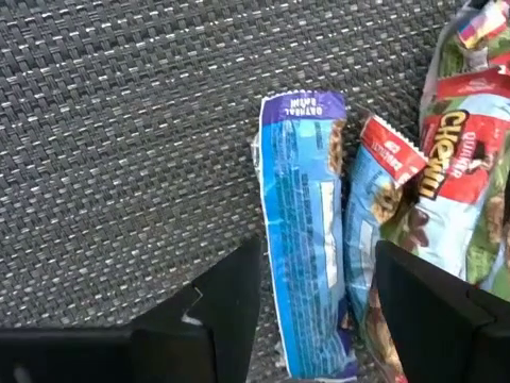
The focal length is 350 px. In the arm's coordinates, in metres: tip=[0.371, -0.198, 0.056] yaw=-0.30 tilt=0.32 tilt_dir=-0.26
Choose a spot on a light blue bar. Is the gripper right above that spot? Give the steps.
Light blue bar: at (301, 255)
Spot straight below the gripper: (298, 230)
Offset right in the image ≈ 0.001 m
Offset up in the image ≈ -0.010 m
Image right, in the arm's axes = (cos(yaw), sin(yaw)) = (cos(-0.30), sin(-0.30)) = (0.955, -0.296)
Image up, in the arm's axes = (-sin(yaw), cos(yaw)) = (0.296, 0.955)
Move = offset right · image right + offset up · image up = 0.001 · (0.955, -0.296) + (-0.010) · (0.296, 0.955) = (-0.002, -0.010) m
New position = tip + move = (0.371, -0.198) + (-0.002, -0.010) = (0.369, -0.208) m
Length of the move = √((-0.002)² + (-0.010)²) = 0.010 m
Lined up (within 0.02 m)? 0.010 < 0.02, so yes
